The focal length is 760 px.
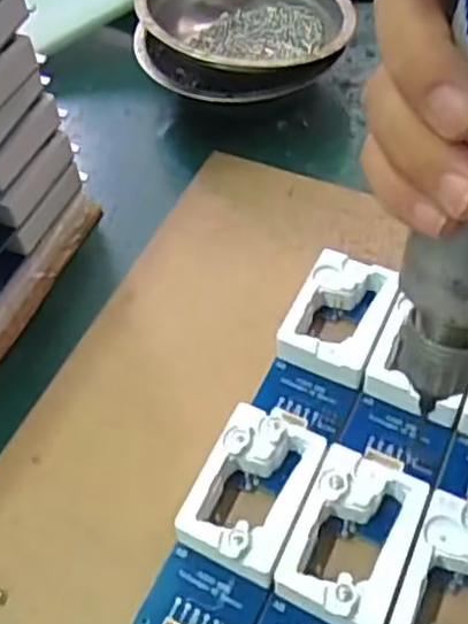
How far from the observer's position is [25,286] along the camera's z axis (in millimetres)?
383

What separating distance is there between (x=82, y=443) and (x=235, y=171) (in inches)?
6.93

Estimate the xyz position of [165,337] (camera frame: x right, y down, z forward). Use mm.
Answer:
(-33, 11, 367)

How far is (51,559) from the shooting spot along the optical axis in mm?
313

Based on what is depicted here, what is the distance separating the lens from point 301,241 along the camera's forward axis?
1.302ft

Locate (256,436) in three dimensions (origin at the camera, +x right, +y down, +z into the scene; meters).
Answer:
(0.009, 0.049, 0.318)

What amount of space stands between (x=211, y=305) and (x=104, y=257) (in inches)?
2.84

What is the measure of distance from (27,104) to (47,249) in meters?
0.078

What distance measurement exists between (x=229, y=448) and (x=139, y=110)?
9.32 inches

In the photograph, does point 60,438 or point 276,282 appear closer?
point 60,438

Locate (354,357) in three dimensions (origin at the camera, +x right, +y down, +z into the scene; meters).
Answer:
(0.052, 0.019, 0.335)

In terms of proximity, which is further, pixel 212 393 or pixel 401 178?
pixel 212 393

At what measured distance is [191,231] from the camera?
1.332 feet

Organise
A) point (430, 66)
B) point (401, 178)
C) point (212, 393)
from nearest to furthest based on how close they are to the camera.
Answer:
point (430, 66), point (401, 178), point (212, 393)

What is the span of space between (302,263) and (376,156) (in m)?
0.178

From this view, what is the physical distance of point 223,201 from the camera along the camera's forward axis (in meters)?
0.415

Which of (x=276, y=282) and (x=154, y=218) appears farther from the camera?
(x=154, y=218)

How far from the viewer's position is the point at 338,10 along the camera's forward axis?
1.472 feet

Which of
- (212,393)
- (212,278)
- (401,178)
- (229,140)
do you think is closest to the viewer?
(401,178)

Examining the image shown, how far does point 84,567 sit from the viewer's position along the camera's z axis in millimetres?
310

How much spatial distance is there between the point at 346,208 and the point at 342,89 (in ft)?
0.335

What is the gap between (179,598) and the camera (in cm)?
29.9

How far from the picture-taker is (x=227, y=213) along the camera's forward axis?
1.345ft
